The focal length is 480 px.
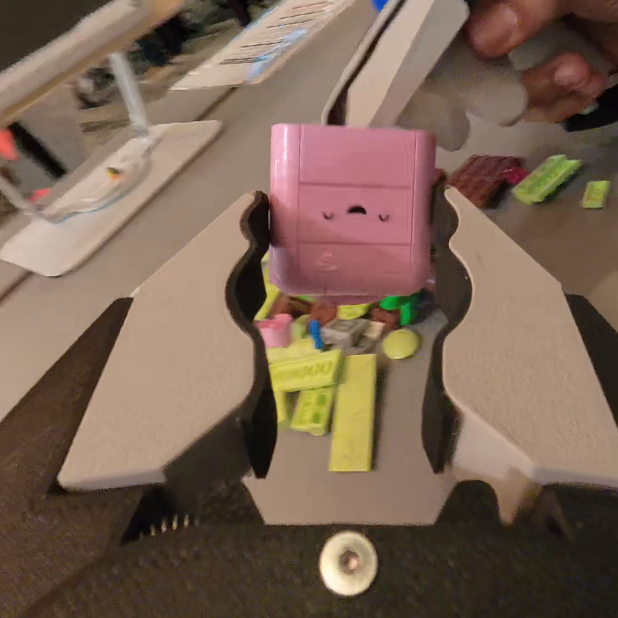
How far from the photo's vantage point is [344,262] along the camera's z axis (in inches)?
5.29

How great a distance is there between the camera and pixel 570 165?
227 mm

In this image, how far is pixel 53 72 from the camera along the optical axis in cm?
36.7

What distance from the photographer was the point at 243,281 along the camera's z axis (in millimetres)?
100

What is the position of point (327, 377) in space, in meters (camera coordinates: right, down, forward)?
(0.010, 0.027, 0.215)

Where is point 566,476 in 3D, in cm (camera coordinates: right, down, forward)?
(3.4, 2.1, 6.4)

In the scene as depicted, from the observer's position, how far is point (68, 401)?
7.8cm

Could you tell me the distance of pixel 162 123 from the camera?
60.0cm

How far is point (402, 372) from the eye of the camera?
0.699 feet

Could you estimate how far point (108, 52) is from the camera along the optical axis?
39.0 cm

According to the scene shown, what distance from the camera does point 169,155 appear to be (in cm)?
50.3

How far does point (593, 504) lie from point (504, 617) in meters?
0.020

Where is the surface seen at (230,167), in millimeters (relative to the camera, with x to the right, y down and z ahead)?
(-68, -132, 426)
